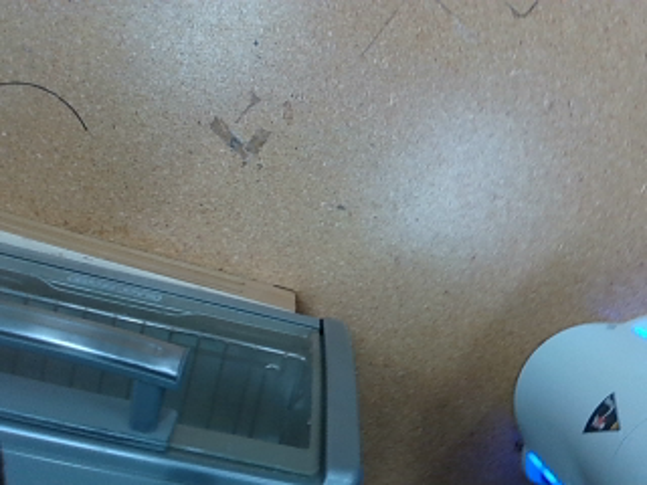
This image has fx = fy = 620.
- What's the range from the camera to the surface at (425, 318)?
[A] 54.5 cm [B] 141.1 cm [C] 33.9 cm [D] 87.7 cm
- [A] 54.5 cm
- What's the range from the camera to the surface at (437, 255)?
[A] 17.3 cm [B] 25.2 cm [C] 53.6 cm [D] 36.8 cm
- [C] 53.6 cm
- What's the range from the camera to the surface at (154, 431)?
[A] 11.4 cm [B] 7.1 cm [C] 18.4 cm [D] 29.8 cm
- [D] 29.8 cm
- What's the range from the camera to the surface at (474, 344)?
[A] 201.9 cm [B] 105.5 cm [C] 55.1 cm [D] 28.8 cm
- [C] 55.1 cm
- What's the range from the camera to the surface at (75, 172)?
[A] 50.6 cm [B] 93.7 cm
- [A] 50.6 cm
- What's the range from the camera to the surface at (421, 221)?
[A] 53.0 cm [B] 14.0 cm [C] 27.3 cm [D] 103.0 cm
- [A] 53.0 cm
